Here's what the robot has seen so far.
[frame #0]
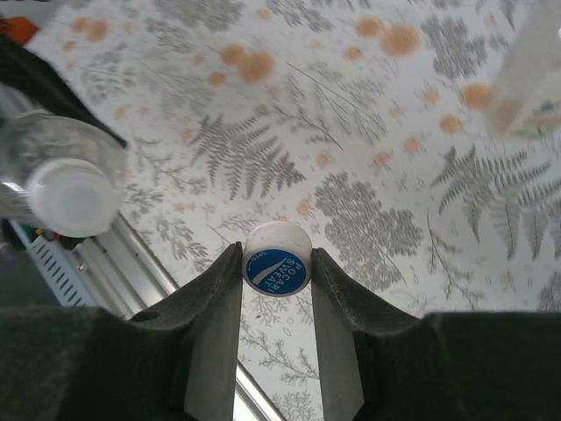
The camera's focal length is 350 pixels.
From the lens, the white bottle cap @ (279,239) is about 5 inches away.
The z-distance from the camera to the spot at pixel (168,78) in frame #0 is 18 inches.
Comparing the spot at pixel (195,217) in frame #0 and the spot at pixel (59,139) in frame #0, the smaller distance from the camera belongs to the spot at pixel (59,139) in frame #0.
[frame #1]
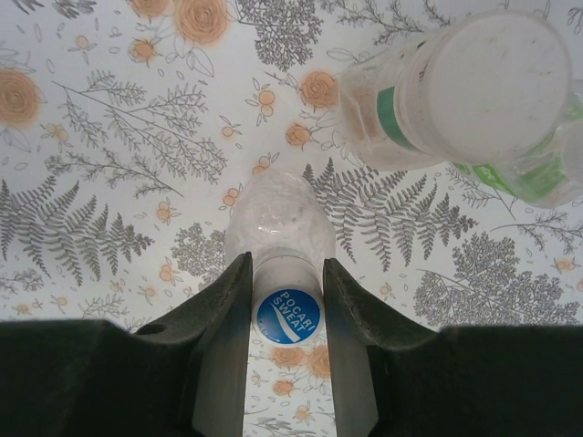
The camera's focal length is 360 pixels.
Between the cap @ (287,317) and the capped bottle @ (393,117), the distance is 3 inches.
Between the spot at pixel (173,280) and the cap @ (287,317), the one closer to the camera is the cap @ (287,317).
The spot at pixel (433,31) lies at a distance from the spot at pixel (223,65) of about 6 inches.
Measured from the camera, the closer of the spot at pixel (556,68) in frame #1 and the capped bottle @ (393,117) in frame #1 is the spot at pixel (556,68) in frame #1.
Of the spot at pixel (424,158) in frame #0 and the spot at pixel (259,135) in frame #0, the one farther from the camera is the spot at pixel (259,135) in frame #0.
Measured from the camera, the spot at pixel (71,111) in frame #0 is 8 inches away.
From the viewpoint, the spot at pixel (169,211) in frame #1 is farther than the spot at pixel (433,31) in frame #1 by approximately 2 inches.
